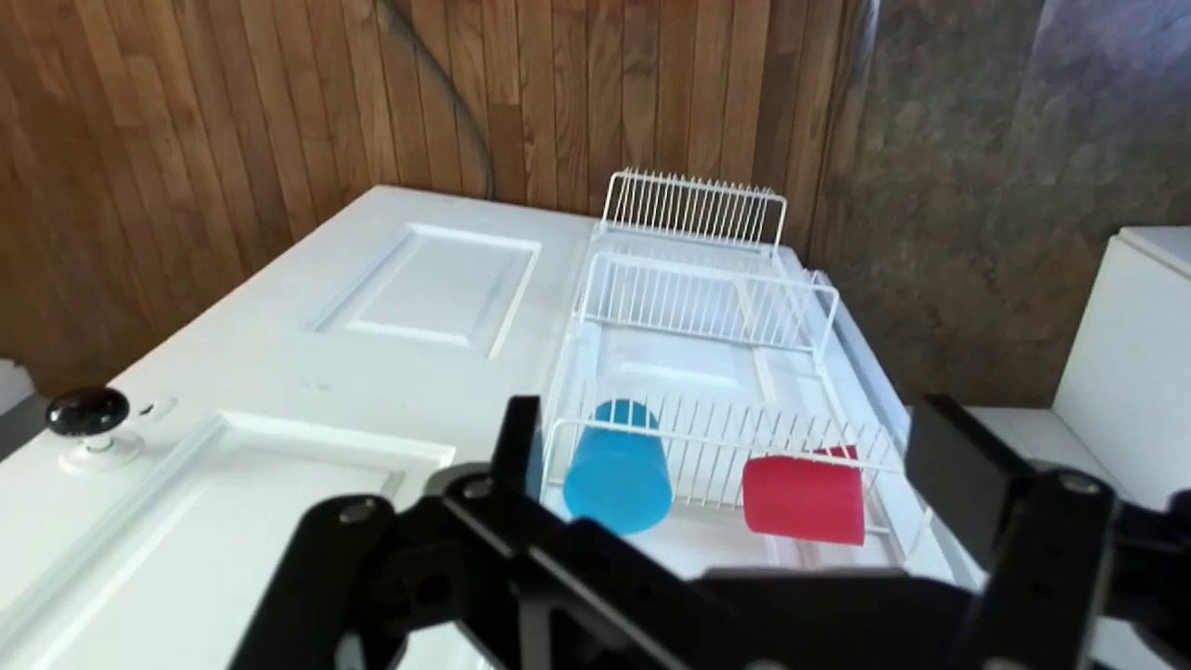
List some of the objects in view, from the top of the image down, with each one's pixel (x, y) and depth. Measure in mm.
1. white wire rack: [723, 213]; 1224 mm
2. white wire rack: [736, 307]; 994 mm
3. white door: [386, 349]; 759 mm
4. black door knob: [85, 412]; 525 mm
5. white wire rack: [780, 416]; 746 mm
6. blue cup: [617, 479]; 468 mm

